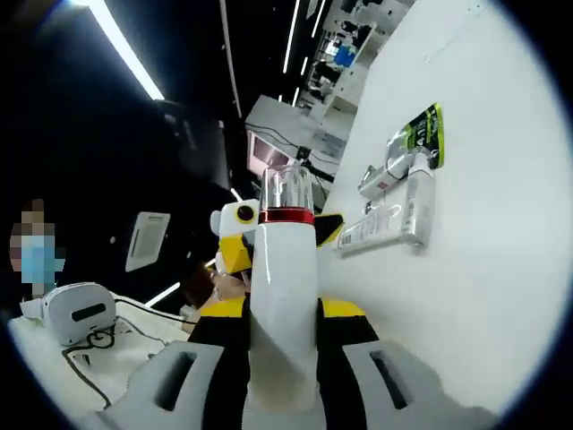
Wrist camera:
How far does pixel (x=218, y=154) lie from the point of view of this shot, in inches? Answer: I'd estimate 31.1 in.
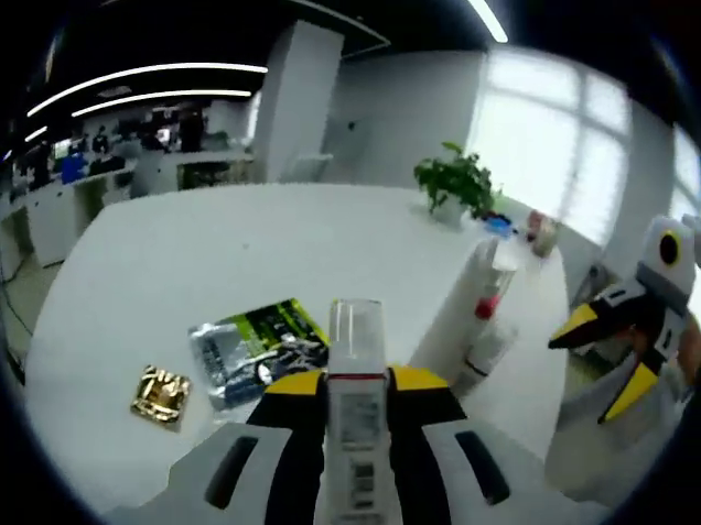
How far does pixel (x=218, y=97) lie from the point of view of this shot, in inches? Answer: I'd estimate 129.4 in.
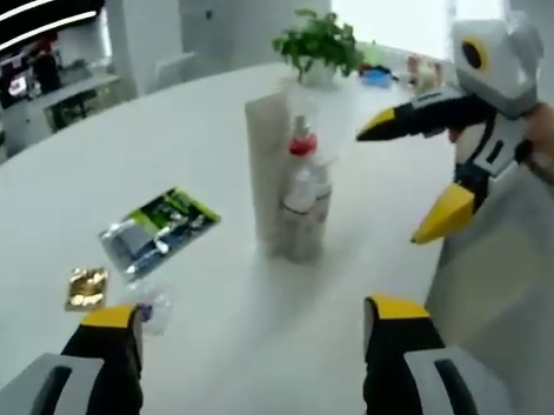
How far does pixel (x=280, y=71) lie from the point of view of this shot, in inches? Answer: I'd estimate 49.9 in.
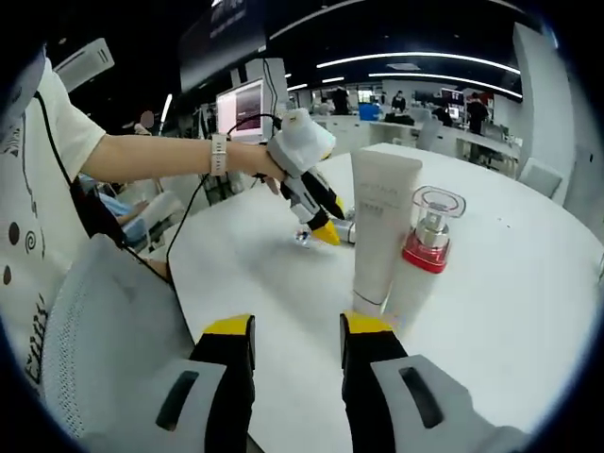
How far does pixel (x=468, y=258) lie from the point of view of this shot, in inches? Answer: I'd estimate 10.0 in.
